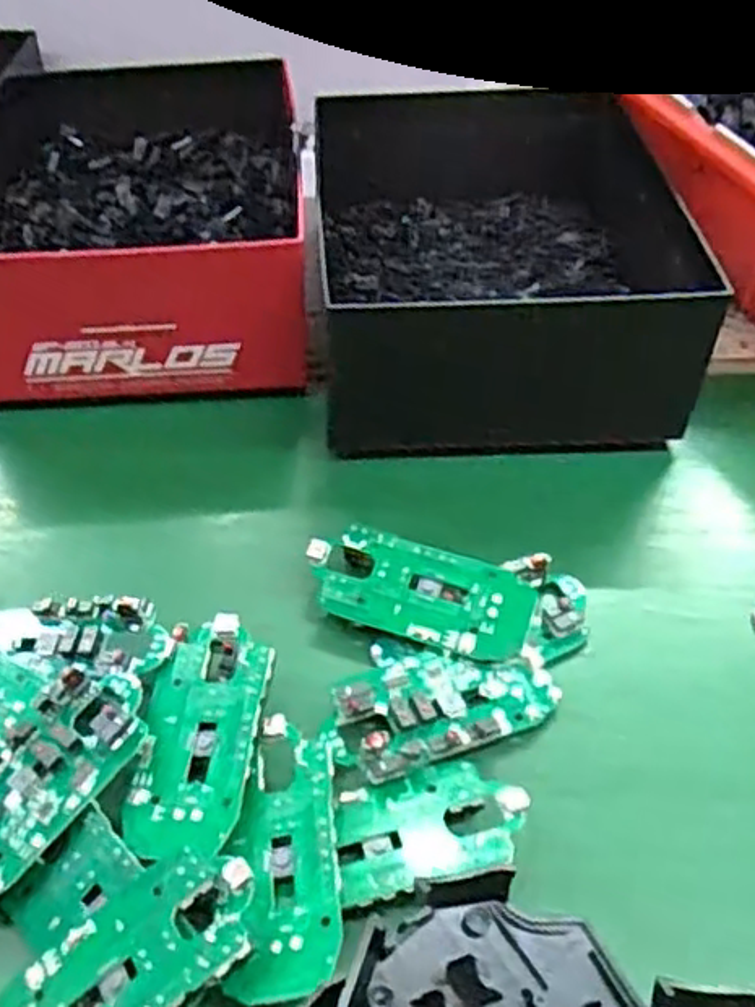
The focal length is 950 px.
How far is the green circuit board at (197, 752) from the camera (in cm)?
36.7
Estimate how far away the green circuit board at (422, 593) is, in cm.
41.5
